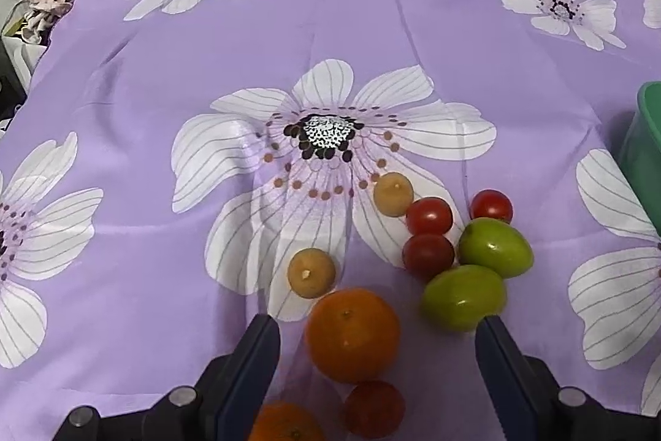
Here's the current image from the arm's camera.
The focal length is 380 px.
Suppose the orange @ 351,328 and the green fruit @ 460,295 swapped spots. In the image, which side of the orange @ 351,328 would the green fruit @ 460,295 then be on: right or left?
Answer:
left
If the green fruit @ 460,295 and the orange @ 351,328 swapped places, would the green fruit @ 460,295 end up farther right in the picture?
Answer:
no
